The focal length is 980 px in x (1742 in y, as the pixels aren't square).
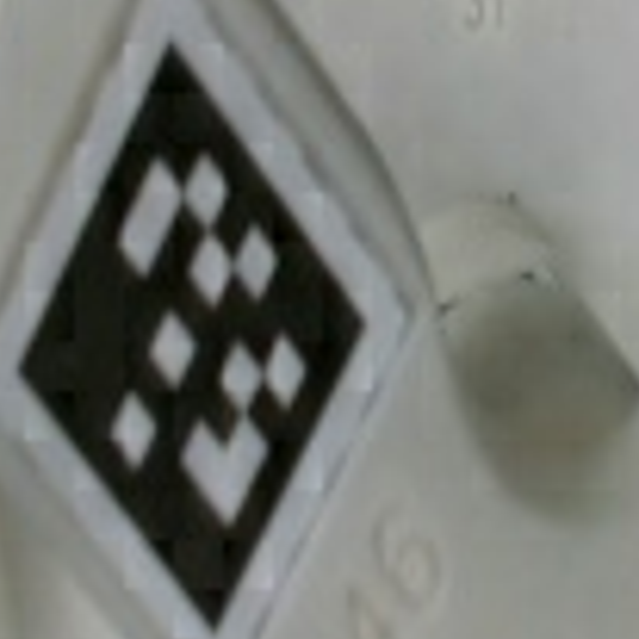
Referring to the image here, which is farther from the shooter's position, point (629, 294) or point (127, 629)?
point (629, 294)

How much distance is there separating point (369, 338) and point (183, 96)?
1.8 centimetres

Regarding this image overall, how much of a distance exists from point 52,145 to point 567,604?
1.83 inches

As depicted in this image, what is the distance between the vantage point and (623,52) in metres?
0.185

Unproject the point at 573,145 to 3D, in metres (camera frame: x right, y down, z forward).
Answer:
(0.049, -0.019, 0.187)

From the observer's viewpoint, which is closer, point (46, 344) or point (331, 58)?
point (46, 344)

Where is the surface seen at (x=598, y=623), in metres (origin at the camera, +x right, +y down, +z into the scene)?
(0.024, 0.015, 0.081)

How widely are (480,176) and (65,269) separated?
4.77 inches

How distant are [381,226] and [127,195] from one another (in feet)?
0.065

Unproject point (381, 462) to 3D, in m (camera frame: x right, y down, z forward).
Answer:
(0.005, 0.007, 0.080)

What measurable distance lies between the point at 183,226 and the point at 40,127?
1.1cm

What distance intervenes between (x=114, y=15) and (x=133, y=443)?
19 mm

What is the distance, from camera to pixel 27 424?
0.265ft

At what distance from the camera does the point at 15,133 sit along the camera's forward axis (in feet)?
0.256

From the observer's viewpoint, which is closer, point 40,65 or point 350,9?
point 40,65

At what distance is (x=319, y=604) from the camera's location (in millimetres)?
82

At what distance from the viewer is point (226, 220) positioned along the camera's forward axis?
7.9 centimetres

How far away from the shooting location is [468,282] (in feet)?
0.584

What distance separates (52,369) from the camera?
0.263ft

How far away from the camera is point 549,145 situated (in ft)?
0.614

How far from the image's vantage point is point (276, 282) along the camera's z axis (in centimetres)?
7.9
